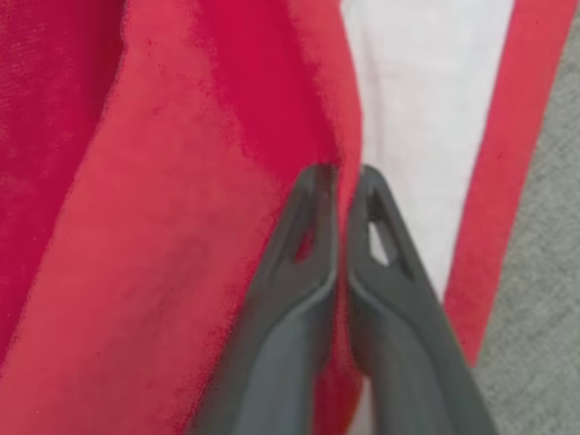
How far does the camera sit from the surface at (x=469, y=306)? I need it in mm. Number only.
117

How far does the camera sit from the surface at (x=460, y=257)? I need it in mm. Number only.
120

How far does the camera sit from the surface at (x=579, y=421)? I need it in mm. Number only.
114

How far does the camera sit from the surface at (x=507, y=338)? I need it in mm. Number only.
117

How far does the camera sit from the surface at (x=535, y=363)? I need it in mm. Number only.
116

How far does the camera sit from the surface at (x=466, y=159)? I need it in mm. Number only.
127

